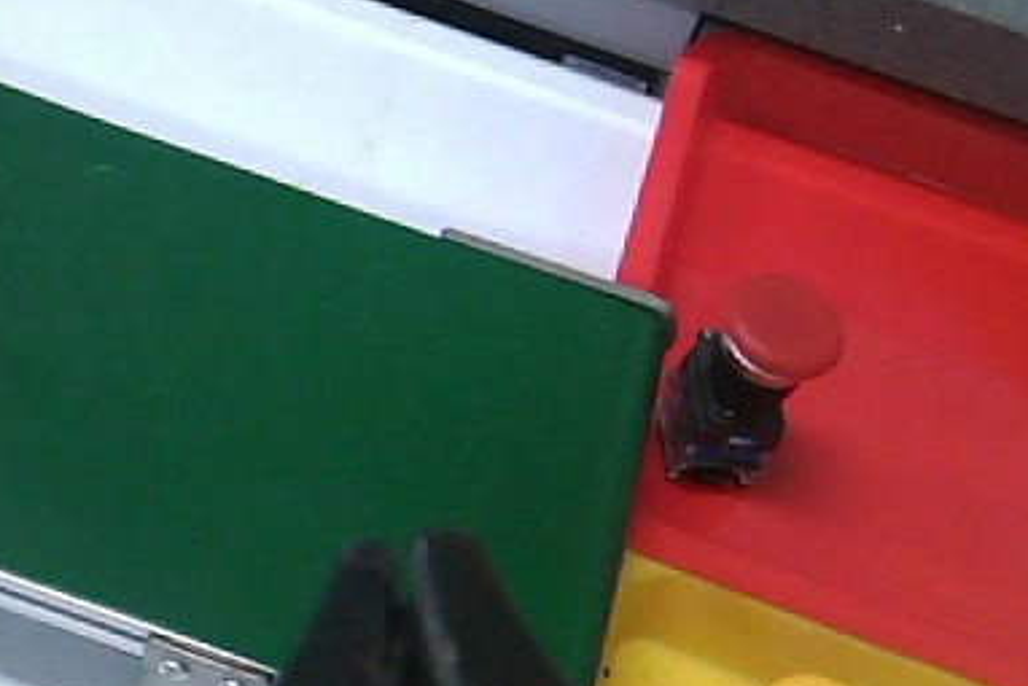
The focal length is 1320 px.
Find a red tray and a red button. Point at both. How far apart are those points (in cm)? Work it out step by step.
Red tray: pixel (1013, 493), depth ≈ 48.0 cm
Red button: pixel (787, 326), depth ≈ 40.5 cm
Gap in the image plane ≈ 12.0 cm
Depth gap = 48.0 − 40.5 = 7.5 cm
Total distance = √(gap in the image plane² + depth gap²) = √(12.0² + 7.5²) = 14.2 cm
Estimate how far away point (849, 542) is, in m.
0.454
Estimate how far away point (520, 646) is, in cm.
9.3
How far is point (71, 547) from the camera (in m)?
0.335
